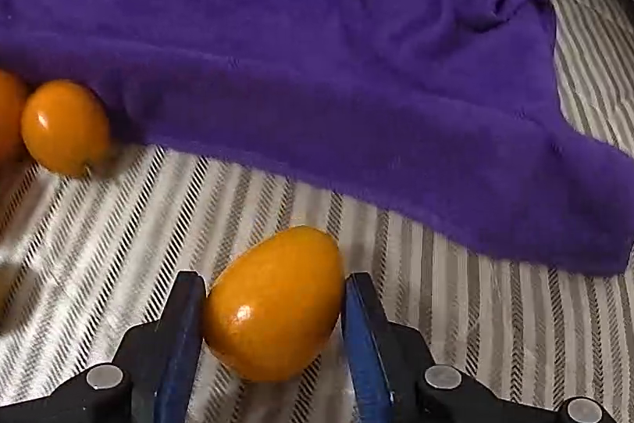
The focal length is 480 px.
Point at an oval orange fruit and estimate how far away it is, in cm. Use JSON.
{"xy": [272, 302], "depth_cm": 10.1}
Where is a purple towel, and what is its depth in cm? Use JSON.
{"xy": [232, 23], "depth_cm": 21.0}
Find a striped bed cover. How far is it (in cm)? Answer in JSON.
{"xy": [603, 348], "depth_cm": 12.3}
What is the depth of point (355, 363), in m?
0.096
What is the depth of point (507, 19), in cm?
17.9
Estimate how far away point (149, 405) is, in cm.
7.2
